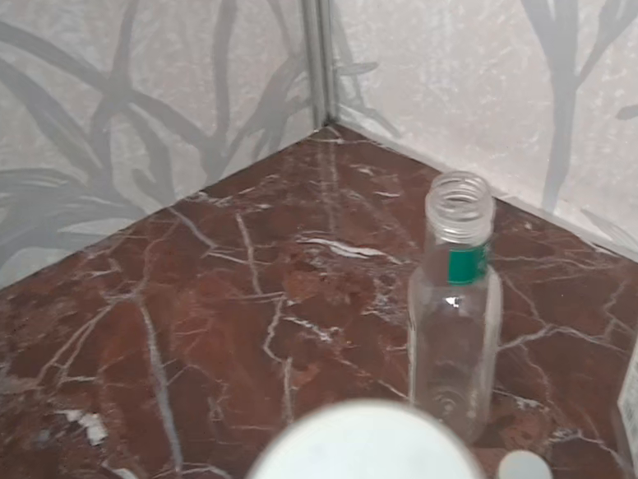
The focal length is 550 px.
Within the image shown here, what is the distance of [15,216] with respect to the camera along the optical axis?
67.8 centimetres

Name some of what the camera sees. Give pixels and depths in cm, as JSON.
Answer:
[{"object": "open round bottle", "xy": [453, 318], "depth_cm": 35.4}, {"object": "marble table", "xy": [65, 369], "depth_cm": 53.3}]

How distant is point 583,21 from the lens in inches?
20.65

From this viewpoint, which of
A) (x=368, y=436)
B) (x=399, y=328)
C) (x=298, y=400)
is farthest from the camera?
(x=399, y=328)

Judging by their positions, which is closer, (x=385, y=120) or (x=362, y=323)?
(x=362, y=323)

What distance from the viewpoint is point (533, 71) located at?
59.4 centimetres

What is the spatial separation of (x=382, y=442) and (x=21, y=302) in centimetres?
59.7

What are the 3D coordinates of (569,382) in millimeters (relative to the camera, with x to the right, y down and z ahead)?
(215, 114, 449)

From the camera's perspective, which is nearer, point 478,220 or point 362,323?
point 478,220

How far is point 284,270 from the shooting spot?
601 mm

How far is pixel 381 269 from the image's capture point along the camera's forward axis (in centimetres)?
58.4

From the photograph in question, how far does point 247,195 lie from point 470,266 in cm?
42.6

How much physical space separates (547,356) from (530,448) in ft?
0.293

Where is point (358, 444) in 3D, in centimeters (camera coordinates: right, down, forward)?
(0.7, 3.1, 9.1)

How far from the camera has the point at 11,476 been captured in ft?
1.509

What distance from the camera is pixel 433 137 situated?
0.754m

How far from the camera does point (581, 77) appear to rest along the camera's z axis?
55.1 centimetres

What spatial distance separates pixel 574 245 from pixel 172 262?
438 mm
